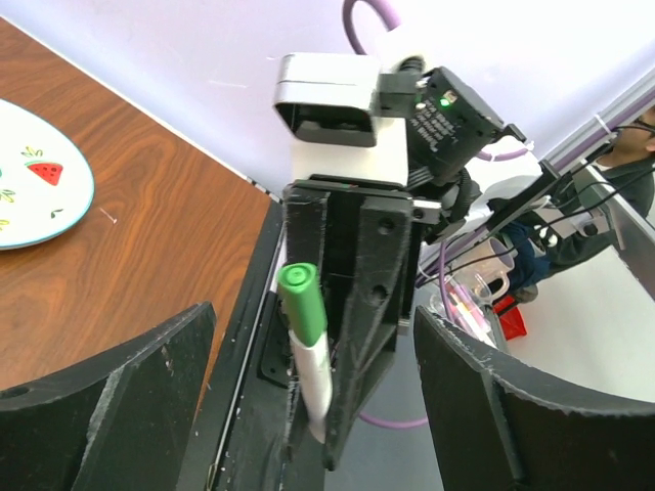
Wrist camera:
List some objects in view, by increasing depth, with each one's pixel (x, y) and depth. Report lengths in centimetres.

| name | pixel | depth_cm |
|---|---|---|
| white plate | [47, 184] | 41.6 |
| white mug | [499, 262] | 86.1 |
| red plastic container | [512, 322] | 256.4 |

